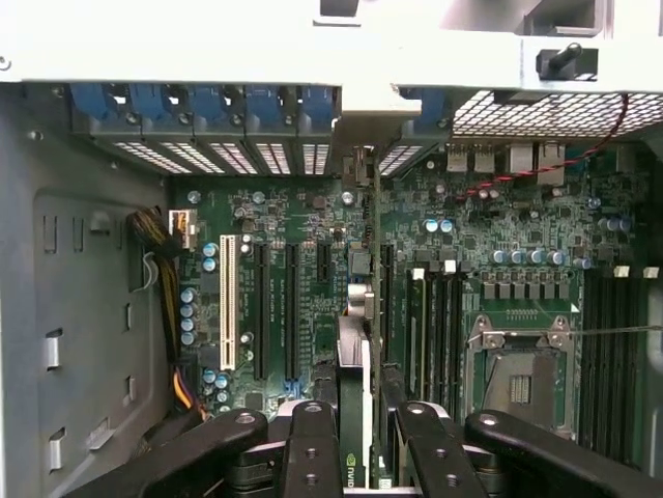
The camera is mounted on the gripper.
From the camera's point of view, how much farther is the green motherboard @ x=311, y=223 than the gpu @ x=353, y=359 in cm? Return JSON.
Answer:
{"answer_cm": 13.1}
Can you tell how far the spot at x=441, y=167 is from the camera in cm? Return JSON.
Answer:
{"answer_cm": 26.9}
How far into the scene is the spot at x=270, y=219, counting from the camera in cm? Return JSON.
Answer:
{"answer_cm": 26.8}
